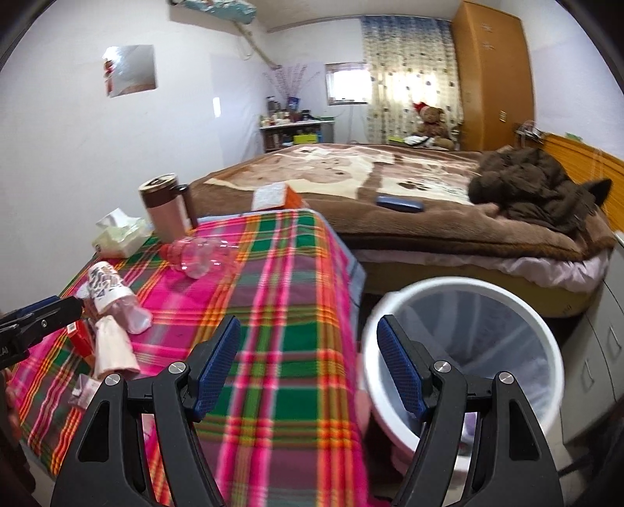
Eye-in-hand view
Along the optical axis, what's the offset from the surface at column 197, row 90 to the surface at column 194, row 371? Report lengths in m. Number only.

-1.34

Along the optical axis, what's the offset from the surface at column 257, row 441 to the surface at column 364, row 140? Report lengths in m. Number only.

2.22

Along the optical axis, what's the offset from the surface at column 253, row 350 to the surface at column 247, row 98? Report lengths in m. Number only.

1.77

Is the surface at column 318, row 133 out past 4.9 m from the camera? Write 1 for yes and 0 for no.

0

